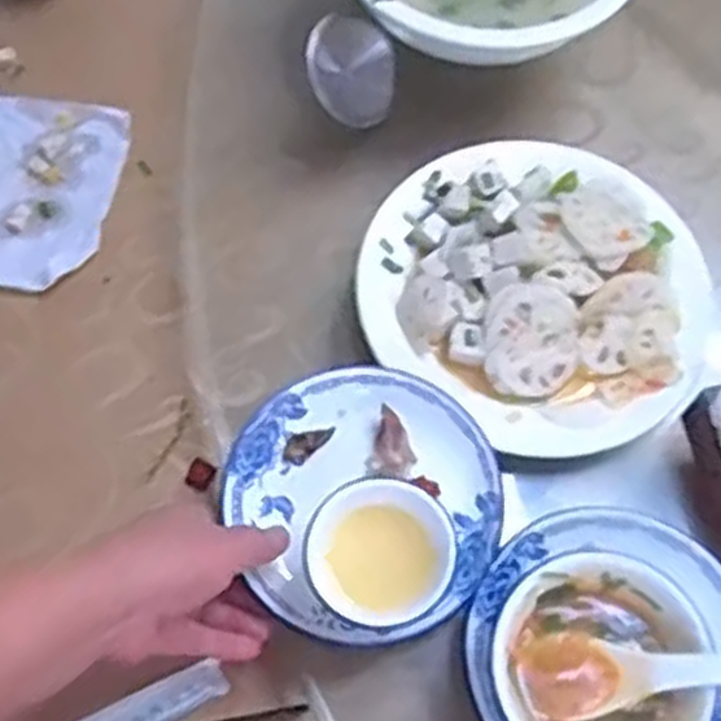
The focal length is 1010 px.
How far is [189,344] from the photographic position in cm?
67.2

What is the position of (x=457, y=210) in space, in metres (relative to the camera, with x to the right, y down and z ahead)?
(0.061, -0.094, 0.640)

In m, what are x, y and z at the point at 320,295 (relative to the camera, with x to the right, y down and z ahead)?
(-0.027, -0.044, 0.686)

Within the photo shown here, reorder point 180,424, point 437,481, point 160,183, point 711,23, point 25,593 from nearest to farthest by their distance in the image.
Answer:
point 25,593
point 437,481
point 180,424
point 160,183
point 711,23

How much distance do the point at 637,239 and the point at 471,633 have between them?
10.23 inches

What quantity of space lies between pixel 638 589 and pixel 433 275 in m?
0.22

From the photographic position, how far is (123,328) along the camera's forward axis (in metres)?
0.68

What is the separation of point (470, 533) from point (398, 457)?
58 mm

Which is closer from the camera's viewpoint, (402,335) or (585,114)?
(402,335)

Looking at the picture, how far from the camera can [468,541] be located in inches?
22.15

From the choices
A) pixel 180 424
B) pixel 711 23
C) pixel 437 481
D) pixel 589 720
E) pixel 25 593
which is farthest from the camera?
pixel 711 23

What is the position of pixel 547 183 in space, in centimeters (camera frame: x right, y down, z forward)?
(12.3, -11.6, 66.8)

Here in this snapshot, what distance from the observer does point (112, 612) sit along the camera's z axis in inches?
17.54

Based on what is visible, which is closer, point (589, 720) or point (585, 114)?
point (589, 720)

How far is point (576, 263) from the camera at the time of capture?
0.62 m

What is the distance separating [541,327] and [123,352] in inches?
10.73

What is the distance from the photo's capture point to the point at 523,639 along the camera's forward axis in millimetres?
530

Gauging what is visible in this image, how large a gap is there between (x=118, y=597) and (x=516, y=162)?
0.39 metres

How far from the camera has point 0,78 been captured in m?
0.76

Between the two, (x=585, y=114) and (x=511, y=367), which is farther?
(x=585, y=114)

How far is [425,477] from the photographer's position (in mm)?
581

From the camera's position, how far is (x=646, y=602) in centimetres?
53.8

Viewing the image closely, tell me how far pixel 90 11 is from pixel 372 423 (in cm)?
45.9
